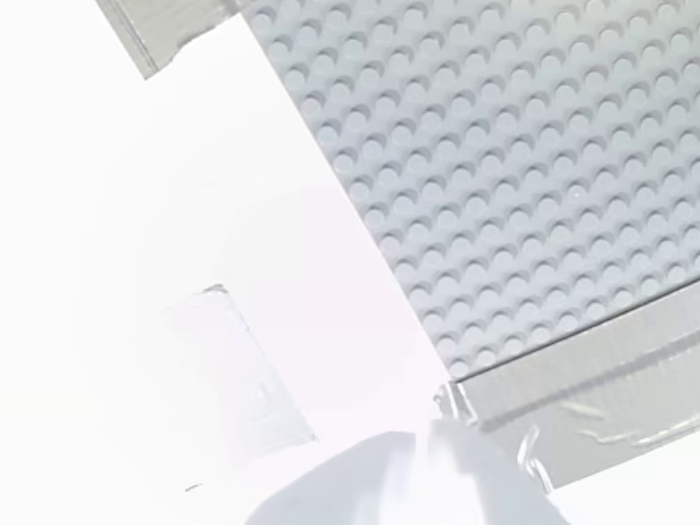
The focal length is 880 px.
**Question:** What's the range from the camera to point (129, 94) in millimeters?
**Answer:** 216 mm

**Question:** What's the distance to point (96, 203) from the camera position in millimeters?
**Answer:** 230 mm

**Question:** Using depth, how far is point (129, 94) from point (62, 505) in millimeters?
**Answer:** 149 mm

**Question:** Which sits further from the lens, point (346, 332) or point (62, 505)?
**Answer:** point (62, 505)

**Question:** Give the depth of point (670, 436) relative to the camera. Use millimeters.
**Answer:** 238 mm

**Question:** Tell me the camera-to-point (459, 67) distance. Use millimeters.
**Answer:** 201 mm

